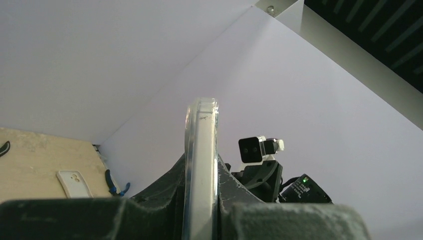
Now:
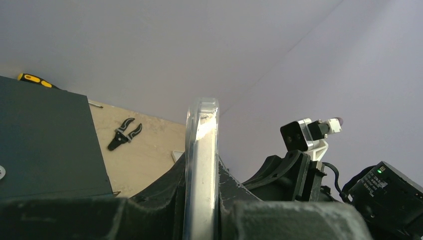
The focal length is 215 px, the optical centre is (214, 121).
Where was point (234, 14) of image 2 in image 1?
[131, 26]
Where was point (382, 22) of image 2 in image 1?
[256, 50]
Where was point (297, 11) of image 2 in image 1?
[192, 31]
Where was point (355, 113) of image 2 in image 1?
[240, 122]
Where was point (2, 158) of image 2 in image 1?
out of view
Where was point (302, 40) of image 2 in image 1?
[197, 57]
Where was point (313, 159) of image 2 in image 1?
moved
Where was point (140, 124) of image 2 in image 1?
[7, 142]
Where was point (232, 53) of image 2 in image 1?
[129, 63]
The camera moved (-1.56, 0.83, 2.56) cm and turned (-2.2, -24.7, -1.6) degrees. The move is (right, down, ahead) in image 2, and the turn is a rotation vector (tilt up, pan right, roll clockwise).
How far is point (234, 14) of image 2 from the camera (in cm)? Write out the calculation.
Same point in image 1: (131, 26)
Lens distortion: small
Corrected for the turn = (131, 26) rotated by (2.2, 24.7, 1.6) degrees = (230, 21)
Shift in y = 21 − 14 = 7 px, too small to triangulate
Estimated depth ≈ 63.5 cm
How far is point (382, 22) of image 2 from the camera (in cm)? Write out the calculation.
Same point in image 1: (256, 50)
Lens distortion: small
Corrected for the turn = (256, 50) rotated by (2.2, 24.7, 1.6) degrees = (373, 27)
Shift in x = 373 − 382 = -9 px, too small to triangulate
Estimated depth ≈ 68.2 cm
